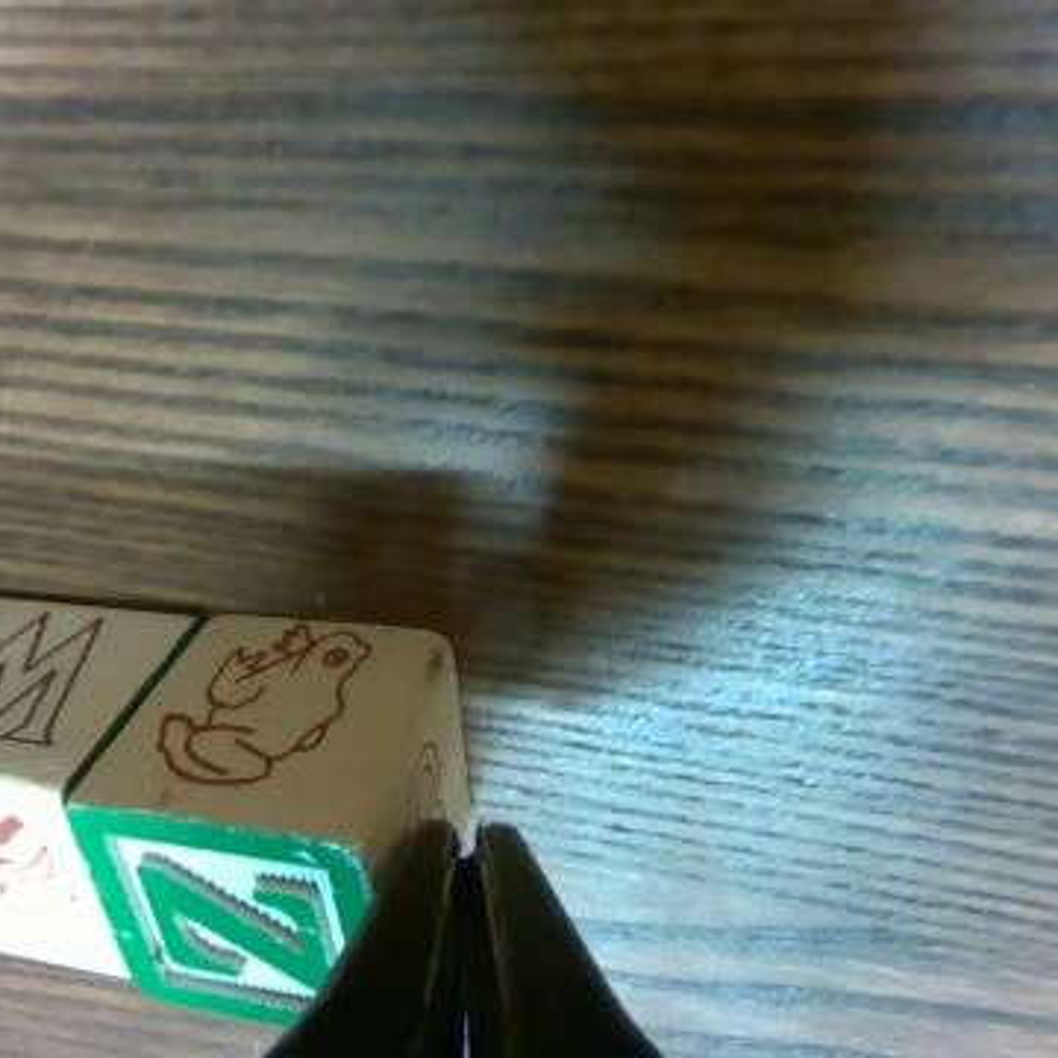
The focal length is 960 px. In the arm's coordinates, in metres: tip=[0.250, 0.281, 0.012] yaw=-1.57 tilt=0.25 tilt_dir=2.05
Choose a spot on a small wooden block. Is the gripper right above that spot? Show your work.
Small wooden block: pixel (283, 759)
Spot straight below the gripper: (500, 735)
Error right in the picture ≈ -0.018 m
Error up in the picture ≈ 0.013 m (measured in the arm's xy plane; from this camera angle, the point appears below the landing spot)
Picture right, in the arm's axes = (cos(yaw), sin(yaw)) = (cos(-1.57), sin(-1.57)) = (0.001, -1.000)
Picture up, in the arm's axes = (-sin(yaw), cos(yaw)) = (1.000, 0.001)
Move = error right × picture right + error up × picture up = -0.018 × (0.001, -1.000) + 0.013 × (1.000, 0.001) = (0.013, 0.018) m
Target = tip + move = (0.250, 0.281) + (0.013, 0.018) = (0.263, 0.299) m
Distance to move = √(0.013² + 0.018²) = 0.022 m
Lined up (within 0.02 m)? 0.022 ≥ 0.02, so no
